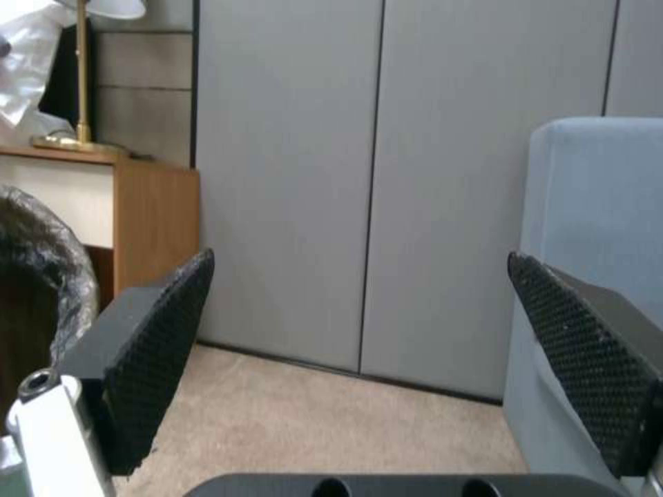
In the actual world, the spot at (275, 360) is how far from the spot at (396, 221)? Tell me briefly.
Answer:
Best guess: 502 millimetres.
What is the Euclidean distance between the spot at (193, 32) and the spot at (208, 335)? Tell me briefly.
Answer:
Roughly 716 millimetres in a straight line.
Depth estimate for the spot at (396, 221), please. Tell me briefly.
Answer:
Roughly 945 millimetres.
